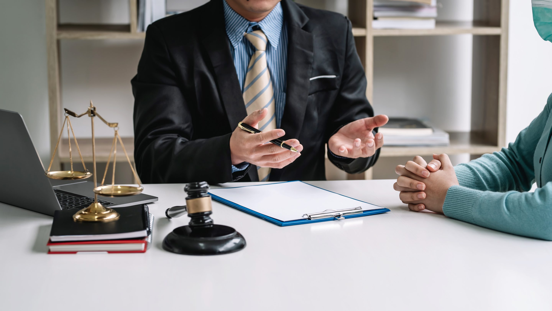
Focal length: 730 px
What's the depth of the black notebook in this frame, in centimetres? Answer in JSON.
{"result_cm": 103.1}

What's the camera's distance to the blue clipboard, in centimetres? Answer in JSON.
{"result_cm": 116.4}

